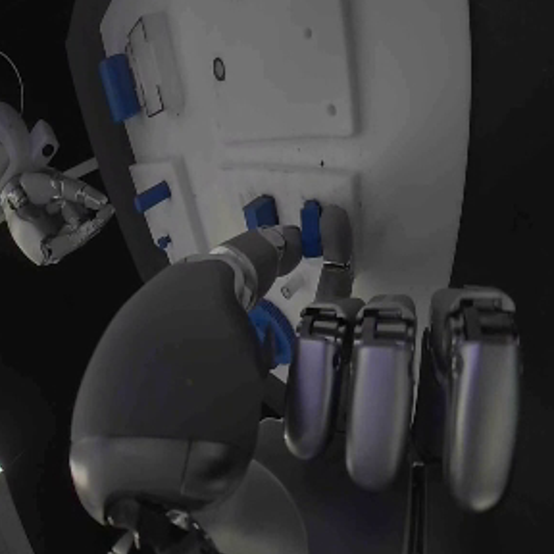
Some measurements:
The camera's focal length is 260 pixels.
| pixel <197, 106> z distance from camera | 7.4 inches |
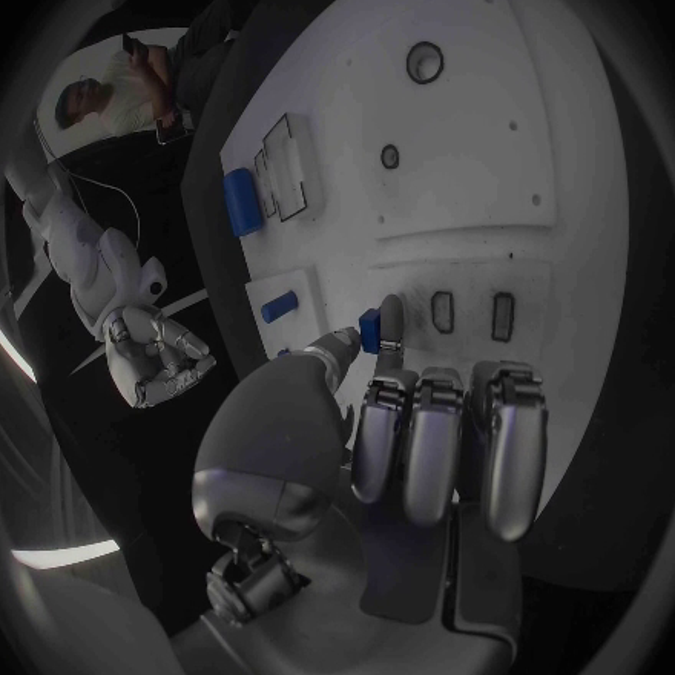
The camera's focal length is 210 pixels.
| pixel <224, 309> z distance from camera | 18.5 inches |
